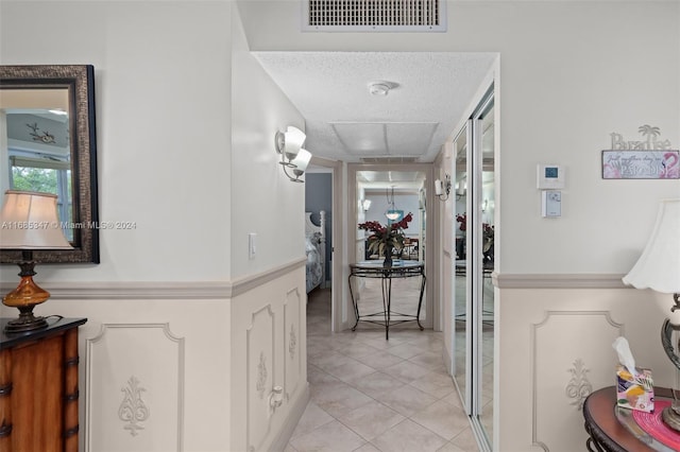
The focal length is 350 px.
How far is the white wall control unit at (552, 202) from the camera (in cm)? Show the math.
Edges: (551, 189), (551, 218)
Real size ≈ 12.8 cm
Size in the image = 218 - 189 = 29 px
Depth = focal length * real size / size in the image = 350 * 12.8 / 29 = 154.5 cm
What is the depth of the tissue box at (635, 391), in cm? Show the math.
Edges: (636, 367), (635, 409)
Real size ≈ 15.6 cm
Size in the image = sqrt((636 - 635)^2 + (409 - 367)^2) = 42 px
Depth = focal length * real size / size in the image = 350 * 15.6 / 42 = 130.0 cm
